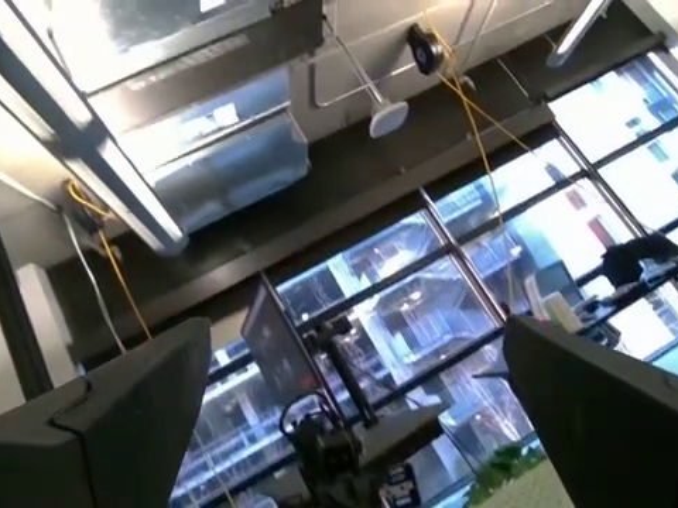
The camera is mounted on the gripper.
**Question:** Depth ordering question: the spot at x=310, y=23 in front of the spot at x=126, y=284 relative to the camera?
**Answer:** Yes

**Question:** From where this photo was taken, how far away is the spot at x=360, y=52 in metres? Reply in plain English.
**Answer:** Maybe 3.23 meters.

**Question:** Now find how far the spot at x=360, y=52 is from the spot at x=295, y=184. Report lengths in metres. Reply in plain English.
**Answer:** It's about 1.20 meters.

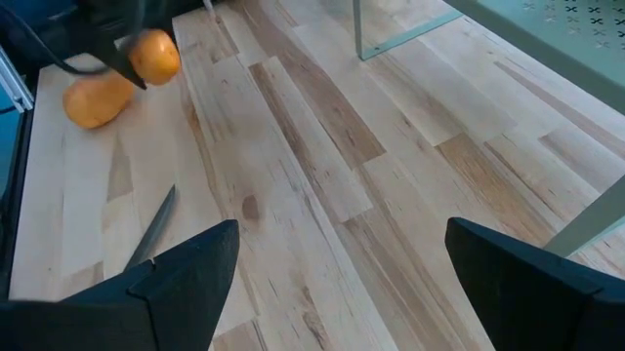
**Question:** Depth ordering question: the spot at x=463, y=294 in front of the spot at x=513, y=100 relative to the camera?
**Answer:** Yes

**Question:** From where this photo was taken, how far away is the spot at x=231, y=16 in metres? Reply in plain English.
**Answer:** Maybe 0.54 meters.

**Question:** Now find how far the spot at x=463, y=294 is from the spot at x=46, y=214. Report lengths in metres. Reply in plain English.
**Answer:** It's about 0.45 meters.

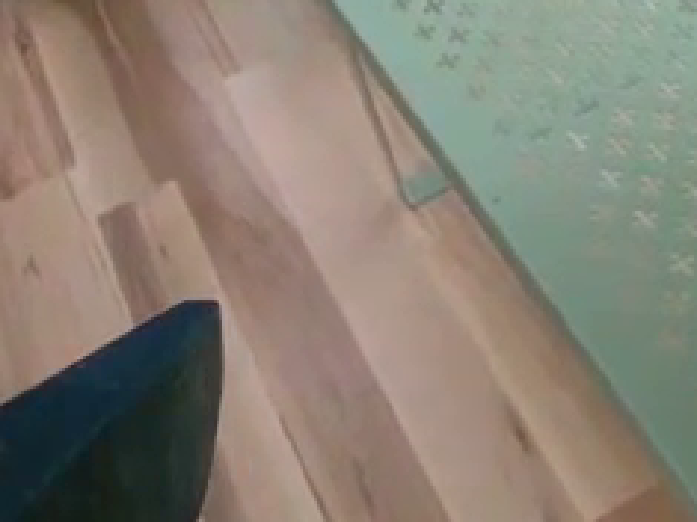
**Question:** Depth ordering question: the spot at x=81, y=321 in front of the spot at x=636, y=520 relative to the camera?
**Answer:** No

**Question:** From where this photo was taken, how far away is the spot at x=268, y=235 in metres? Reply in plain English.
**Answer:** Maybe 0.47 meters.

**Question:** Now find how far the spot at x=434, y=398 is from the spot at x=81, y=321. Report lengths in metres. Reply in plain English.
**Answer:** It's about 0.18 meters.

